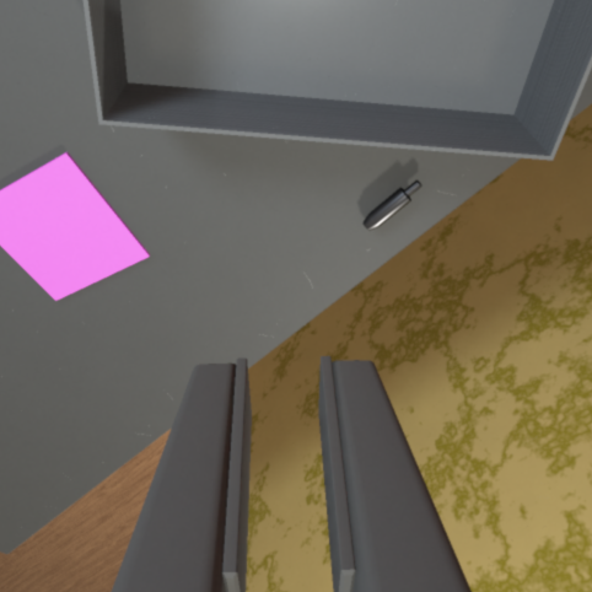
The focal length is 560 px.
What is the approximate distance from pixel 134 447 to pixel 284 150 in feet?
1.08

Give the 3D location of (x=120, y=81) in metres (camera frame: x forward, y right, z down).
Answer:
(0.299, -0.094, -0.115)

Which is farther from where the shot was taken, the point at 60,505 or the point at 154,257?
the point at 60,505

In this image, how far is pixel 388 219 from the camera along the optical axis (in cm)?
36.5

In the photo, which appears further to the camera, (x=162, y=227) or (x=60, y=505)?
(x=60, y=505)

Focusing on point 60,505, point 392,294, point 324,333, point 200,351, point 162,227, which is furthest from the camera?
point 324,333

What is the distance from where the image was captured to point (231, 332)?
0.43 metres

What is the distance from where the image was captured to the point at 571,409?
0.61 m

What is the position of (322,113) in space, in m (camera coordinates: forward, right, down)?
(0.304, 0.014, -0.098)

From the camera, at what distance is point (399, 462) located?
67mm

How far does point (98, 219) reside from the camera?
367mm

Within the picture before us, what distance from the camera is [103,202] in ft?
1.18

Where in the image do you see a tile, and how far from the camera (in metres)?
(59, 227), 0.370 metres

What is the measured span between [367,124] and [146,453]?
4.848 feet

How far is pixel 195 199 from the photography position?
1.191ft

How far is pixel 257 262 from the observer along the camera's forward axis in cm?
39.4

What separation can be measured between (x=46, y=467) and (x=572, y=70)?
1.772ft

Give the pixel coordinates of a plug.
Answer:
[391,206]

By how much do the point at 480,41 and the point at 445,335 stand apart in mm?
560
